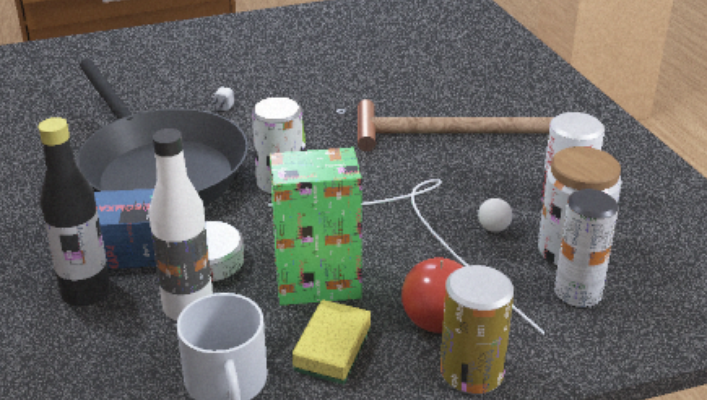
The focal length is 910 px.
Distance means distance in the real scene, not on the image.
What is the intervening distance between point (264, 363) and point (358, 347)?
10.7 centimetres

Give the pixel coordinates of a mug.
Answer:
(220,332)

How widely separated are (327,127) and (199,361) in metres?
0.57

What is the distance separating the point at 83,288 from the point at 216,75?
59.3cm

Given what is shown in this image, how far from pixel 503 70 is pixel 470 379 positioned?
742mm

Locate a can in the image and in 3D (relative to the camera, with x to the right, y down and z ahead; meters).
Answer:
(275, 134), at (-0.103, -0.087, 1.188)

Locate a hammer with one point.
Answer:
(439, 126)

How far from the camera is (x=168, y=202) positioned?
37.68 inches

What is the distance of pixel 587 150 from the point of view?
1099mm

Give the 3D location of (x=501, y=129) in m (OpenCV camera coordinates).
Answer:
(0.220, -0.106, 1.369)

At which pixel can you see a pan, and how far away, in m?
[134,155], 1.326 m

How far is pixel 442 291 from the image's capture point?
0.99 m

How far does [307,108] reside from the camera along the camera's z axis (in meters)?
1.45

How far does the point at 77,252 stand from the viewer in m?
1.02

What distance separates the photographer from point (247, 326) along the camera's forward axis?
982 millimetres

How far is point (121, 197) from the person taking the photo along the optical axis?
1.12 meters

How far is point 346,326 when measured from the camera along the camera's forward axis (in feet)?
3.28

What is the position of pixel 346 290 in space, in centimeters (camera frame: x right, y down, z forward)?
(-0.8, 10.4, 106.7)
